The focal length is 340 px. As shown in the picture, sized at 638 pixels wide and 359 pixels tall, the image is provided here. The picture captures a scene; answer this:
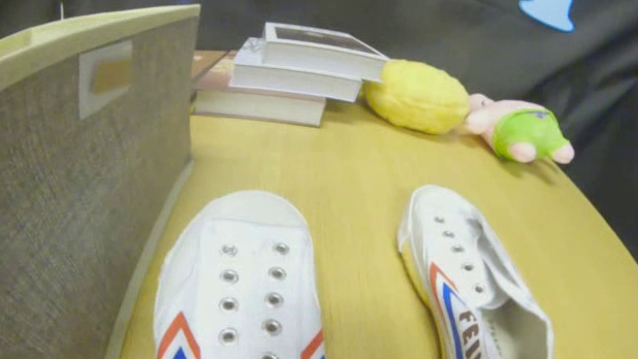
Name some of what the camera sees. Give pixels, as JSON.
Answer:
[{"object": "storage box", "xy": [23, 220]}]

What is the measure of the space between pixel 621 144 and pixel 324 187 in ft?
3.321

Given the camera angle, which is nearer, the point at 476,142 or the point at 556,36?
the point at 476,142

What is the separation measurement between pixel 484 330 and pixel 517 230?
24.4 cm

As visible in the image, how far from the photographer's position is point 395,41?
2.522ft

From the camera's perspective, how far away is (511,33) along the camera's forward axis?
703 millimetres

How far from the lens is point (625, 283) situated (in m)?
0.326

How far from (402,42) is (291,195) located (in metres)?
0.661

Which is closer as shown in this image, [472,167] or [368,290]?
[368,290]

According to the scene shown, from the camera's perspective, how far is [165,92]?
0.648 feet

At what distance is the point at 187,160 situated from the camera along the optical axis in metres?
0.295

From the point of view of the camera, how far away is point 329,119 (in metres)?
0.437

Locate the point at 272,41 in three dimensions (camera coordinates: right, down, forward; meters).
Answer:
(-0.059, -0.191, 0.372)

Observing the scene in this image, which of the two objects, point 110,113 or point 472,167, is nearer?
point 110,113

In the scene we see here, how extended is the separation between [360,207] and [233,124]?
18.6 cm

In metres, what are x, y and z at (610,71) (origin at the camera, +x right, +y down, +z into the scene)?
(0.823, -0.450, 0.681)

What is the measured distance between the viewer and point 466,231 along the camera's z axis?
232 mm

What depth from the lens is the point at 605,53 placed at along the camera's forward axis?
65.4 centimetres
